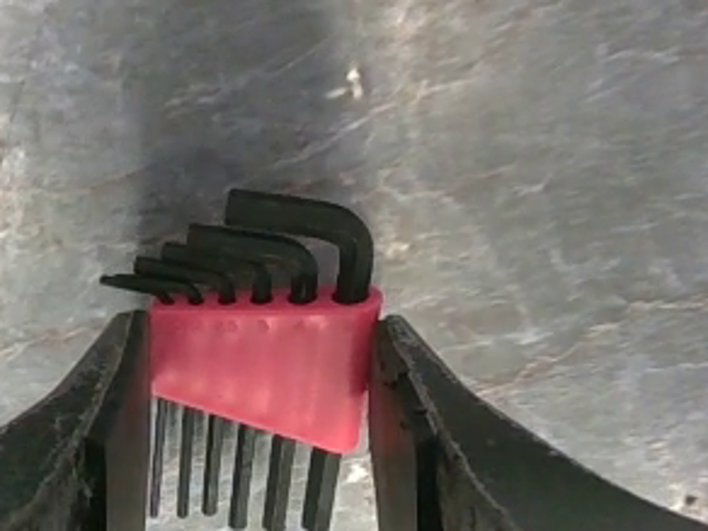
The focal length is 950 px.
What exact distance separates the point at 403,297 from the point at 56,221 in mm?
60

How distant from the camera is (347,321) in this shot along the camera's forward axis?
142mm

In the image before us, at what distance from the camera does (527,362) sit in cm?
17.5

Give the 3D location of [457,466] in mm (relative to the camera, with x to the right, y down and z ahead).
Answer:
(9, 19, 90)

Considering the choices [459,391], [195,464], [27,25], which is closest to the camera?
[459,391]

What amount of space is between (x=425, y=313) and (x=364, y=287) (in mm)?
27

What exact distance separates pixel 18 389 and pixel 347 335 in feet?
0.204

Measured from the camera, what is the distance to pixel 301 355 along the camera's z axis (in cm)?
14.4

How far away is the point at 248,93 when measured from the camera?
14.6 cm

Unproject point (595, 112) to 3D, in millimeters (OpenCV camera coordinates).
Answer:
(39, -25, 155)

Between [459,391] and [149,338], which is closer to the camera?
[459,391]

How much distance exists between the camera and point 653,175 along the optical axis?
0.162 meters

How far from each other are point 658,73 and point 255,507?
0.099m

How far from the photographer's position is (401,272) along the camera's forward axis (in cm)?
16.3

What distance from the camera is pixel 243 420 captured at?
149mm

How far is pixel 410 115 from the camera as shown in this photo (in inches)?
5.96

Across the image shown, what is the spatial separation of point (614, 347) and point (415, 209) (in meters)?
0.047

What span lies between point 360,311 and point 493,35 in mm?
47

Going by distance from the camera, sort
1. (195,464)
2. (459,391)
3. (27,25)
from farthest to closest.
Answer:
(195,464) → (27,25) → (459,391)

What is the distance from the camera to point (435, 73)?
0.488 feet

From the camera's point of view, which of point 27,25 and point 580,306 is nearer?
point 27,25

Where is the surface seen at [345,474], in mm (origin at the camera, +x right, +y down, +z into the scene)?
(-2, 39, 180)
